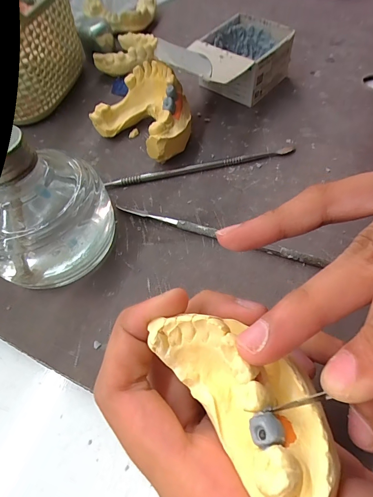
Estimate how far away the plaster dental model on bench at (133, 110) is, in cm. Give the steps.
Opposite edges: (101, 136), (169, 68)
Physical span ≈ 6.9 cm
Span in pixels = √((169 - 101)² + (136 - 68)²) = 96 px
Focal length ≈ 320 px
Depth = focal length × physical span / span in pixels = 320 × 6.9 / 96 = 23.0 cm
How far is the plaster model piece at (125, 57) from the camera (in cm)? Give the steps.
Opposite edges: (98, 70), (154, 36)
Physical span ≈ 5.9 cm
Span in pixels = √((154 - 98)² + (70 - 36)²) = 66 px
Depth = focal length × physical span / span in pixels = 320 × 5.9 / 66 = 28.6 cm
